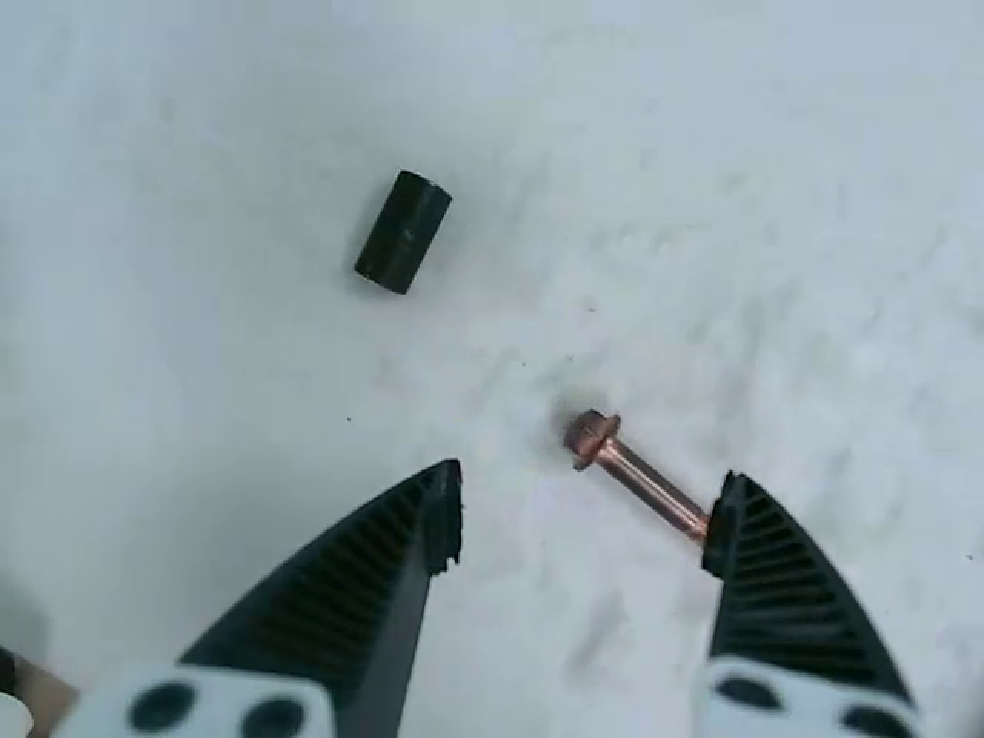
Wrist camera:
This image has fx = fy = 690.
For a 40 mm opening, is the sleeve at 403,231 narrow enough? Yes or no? Yes
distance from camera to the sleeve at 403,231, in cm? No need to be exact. 22 cm
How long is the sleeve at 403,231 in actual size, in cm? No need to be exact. 4 cm
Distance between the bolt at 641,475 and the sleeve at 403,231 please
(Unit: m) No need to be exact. 0.11 m
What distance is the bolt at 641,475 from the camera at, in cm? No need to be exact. 22 cm
